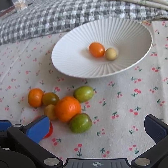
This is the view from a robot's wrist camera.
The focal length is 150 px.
The white bowl at column 76, row 64 — depth (metres)? Digits only. Answer: 0.314
What distance separates pixel column 22, row 38 from the camera (metres)? Digits only. Answer: 0.529
Tell me the distance between the camera and pixel column 16, row 160. (Unit: metres) Digits only. Answer: 0.054
what's the real distance the white bowl at column 76, row 64 to pixel column 22, row 38
(Unit: metres) Digits only. Answer: 0.331
For this image, determine the depth of pixel column 102, row 8. (Unit: metres) Digits only. Answer: 0.428
Verify: pixel column 40, row 26 has smaller depth from the camera than pixel column 151, row 106. Answer: no
Which is further off, pixel column 24, row 3 or pixel column 155, row 77? Answer: pixel column 24, row 3
